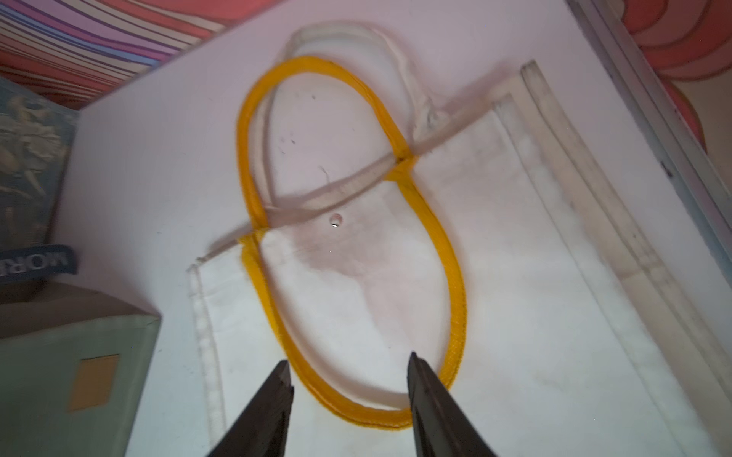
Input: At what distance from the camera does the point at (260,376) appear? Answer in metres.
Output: 0.223 metres, roughly.
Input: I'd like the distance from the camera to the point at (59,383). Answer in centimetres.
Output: It's roughly 25.8 centimetres from the lens.
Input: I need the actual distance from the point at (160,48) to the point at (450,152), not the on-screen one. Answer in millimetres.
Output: That's roughly 456 millimetres.
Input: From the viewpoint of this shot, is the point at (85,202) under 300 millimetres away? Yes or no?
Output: no
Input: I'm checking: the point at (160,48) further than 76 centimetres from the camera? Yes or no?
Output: no
